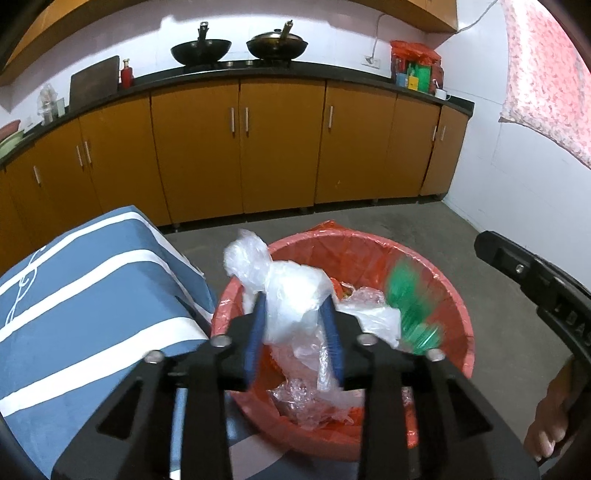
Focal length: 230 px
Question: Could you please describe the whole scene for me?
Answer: A two-fingered gripper with blue tips reaches over a red bin containing crumpled clear, white and green plastic. To the left is a surface covered in blue and white striped fabric, and part of a person's hand shows at the right edge. Behind them, a curved row of brown cabinets has a dark countertop with two pans and other items on it.

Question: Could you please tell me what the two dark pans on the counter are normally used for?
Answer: Cooking food

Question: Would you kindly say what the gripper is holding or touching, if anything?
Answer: Nothing clearly held; open around crumpled plastic

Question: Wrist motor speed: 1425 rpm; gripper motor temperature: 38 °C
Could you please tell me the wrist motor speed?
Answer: The wrist motor speed is 1425 rpm.

Question: Estimate the distance from the camera to the red bin at (454,295). Tell me briefly.
Answer: Looks like 0.225 m.

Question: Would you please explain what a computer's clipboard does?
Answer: It temporarily stores copied or cut content so that it can be pasted elsewhere.

